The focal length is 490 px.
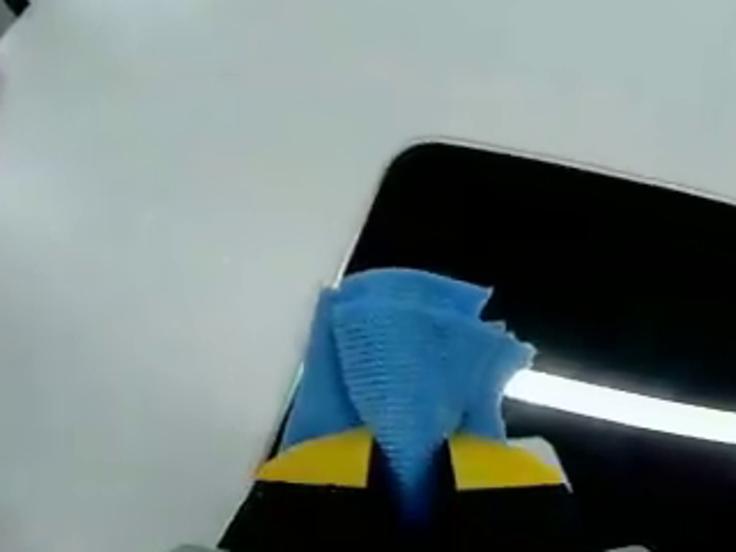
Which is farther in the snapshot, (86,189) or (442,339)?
(86,189)

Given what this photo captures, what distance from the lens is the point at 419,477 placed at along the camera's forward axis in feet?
0.322

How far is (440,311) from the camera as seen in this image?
11.5 centimetres

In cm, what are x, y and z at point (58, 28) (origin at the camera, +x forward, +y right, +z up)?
(32.7, -28.2, 21.0)

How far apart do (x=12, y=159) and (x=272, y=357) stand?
0.253 meters

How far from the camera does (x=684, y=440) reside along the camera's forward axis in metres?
0.112

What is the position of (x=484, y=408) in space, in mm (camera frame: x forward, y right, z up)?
(111, 27, -32)

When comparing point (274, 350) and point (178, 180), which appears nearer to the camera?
point (274, 350)

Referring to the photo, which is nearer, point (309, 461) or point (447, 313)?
point (309, 461)

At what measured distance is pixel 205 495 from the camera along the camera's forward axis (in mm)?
146

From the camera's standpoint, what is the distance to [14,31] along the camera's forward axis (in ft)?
1.231

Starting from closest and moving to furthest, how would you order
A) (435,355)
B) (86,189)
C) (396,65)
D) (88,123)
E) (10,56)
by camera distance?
(435,355), (396,65), (86,189), (88,123), (10,56)

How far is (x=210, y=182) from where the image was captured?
0.647ft

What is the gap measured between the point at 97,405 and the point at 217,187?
105 mm

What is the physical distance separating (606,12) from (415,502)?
0.712ft

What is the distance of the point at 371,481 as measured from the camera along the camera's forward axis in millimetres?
88

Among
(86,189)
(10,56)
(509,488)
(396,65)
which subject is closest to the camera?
(509,488)

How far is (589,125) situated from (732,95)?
0.237 feet

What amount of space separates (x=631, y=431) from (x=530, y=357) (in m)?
0.039

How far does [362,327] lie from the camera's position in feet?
0.367

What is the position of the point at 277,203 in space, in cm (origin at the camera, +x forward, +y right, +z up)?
(18.4, -3.5, 2.8)

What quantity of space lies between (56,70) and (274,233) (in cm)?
27.1

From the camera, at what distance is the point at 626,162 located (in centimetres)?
15.4
